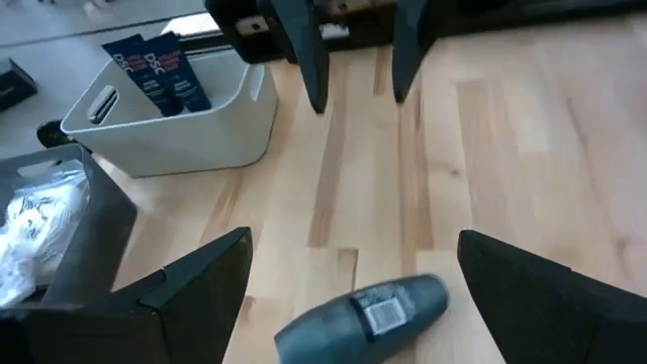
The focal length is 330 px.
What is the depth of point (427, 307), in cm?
20.2
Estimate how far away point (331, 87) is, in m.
0.389
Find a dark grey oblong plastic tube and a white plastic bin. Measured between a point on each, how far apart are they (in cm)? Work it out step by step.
Dark grey oblong plastic tube: pixel (321, 339), depth ≈ 18.4 cm
White plastic bin: pixel (216, 138), depth ≈ 30.3 cm
Gap in the image plane ≈ 16.4 cm
Depth gap = 30.3 - 18.4 = 11.9 cm
Straight-line distance = √(gap in the image plane² + depth gap²) = √(16.4² + 11.9²) = 20.3 cm
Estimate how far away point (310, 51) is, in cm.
18.2
